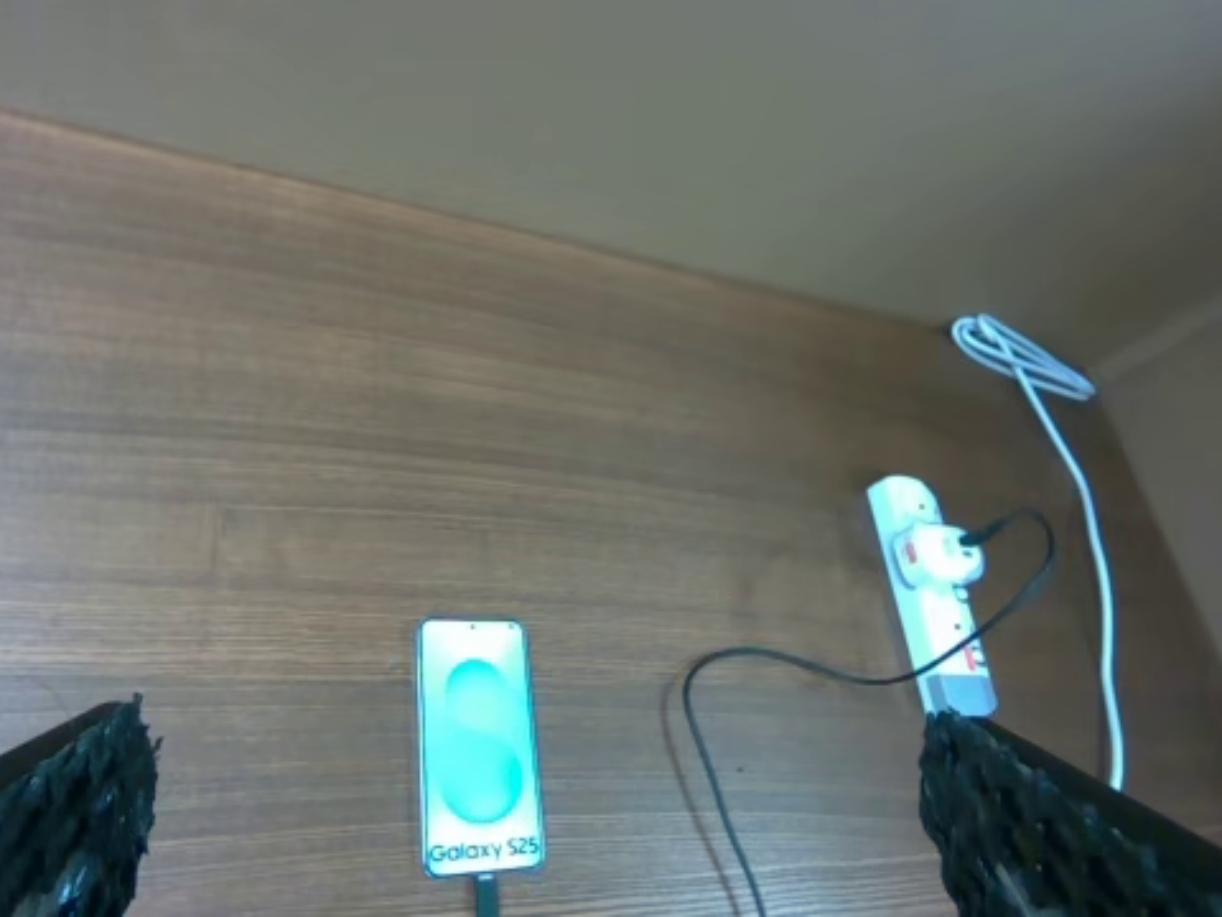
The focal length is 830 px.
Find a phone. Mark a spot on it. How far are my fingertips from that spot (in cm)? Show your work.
Where the fingertips would meet: at (546, 751), depth ≈ 9.5 cm
Phone: at (477, 704), depth ≈ 49.9 cm
Forward = object depth - fingertip depth = 49.9 - 9.5 = 40.4 cm
Right of the fingertips ≈ -4.6 cm
Down from the fingertips ≈ 11.5 cm
Total distance = √(forward² + right² + down²) = √(40.4² + (-4.6)² + 11.5²) = 42.3 cm
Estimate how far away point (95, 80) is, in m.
0.555
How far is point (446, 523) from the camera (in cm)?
55.7
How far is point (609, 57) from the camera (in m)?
0.573
